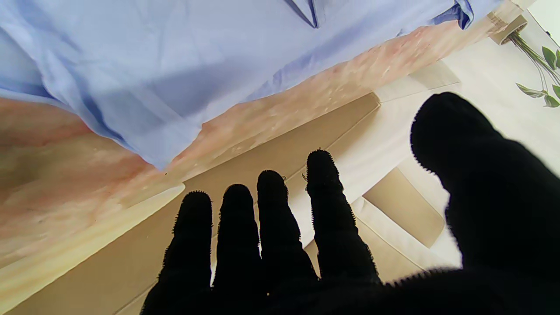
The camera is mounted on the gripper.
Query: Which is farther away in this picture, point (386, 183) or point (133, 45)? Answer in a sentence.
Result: Point (386, 183) sits farther back.
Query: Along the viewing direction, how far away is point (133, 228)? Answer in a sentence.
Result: That's 24.8 cm.
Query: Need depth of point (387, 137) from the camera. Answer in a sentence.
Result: It's 41.5 cm away.
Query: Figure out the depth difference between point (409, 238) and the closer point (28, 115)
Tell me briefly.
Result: Looks like 21.9 cm.
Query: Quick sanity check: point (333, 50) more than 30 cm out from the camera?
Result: No.
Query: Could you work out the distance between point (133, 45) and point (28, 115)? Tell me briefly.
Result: Somewhere around 6.3 cm.
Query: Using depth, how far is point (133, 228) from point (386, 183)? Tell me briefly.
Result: About 34.7 cm, straight-line.
